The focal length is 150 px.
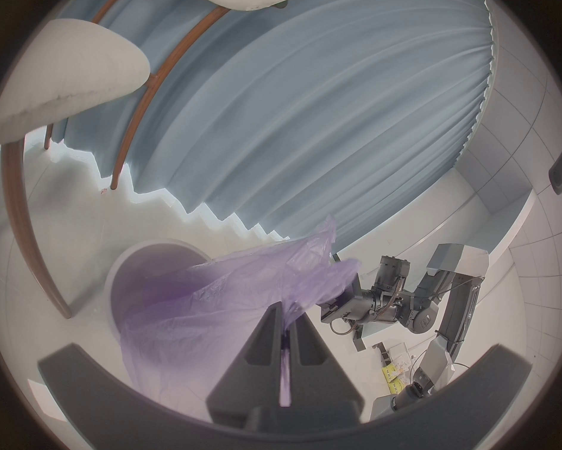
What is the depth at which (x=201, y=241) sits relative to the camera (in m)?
0.594

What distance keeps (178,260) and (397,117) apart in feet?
3.452

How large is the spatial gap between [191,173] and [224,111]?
0.252 m

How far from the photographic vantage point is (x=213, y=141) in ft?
1.508

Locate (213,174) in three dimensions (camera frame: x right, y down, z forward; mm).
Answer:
(-240, -182, 508)

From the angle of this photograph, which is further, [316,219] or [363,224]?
[363,224]

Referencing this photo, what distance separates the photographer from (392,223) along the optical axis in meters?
2.170

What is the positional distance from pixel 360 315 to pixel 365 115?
2.695 feet

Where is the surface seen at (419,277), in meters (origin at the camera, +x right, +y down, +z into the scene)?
(2.107, 0.795, 1.762)

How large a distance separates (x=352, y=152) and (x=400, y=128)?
42.7 cm

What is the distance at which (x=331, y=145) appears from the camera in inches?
26.29

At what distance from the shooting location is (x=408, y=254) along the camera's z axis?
1950 mm

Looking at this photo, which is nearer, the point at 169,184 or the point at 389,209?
the point at 169,184

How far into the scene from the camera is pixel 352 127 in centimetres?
62.1

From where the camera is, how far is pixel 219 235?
71.2 centimetres

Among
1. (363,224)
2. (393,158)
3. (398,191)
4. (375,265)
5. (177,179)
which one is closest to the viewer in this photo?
(177,179)

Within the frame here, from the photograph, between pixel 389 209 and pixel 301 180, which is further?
pixel 389 209

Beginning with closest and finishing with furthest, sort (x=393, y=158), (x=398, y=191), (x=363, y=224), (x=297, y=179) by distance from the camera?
(x=297, y=179) → (x=393, y=158) → (x=398, y=191) → (x=363, y=224)

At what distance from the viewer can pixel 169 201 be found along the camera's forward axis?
0.554 meters

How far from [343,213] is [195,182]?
3.851ft

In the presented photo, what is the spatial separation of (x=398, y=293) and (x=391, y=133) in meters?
0.928

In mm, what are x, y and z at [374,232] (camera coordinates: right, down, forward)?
(1548, 122, 2313)

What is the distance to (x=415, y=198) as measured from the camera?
1.963m
